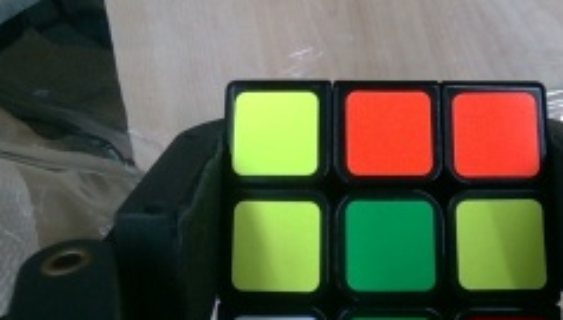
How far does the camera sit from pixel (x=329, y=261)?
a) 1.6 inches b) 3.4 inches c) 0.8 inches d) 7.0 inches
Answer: b
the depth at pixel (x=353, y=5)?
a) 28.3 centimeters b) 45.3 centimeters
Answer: a
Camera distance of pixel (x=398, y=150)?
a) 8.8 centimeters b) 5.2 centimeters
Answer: a
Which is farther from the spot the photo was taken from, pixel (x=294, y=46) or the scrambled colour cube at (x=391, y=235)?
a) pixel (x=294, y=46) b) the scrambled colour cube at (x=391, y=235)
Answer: a
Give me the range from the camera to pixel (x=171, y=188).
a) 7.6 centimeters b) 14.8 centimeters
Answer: a
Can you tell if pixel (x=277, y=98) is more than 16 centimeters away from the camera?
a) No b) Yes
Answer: a
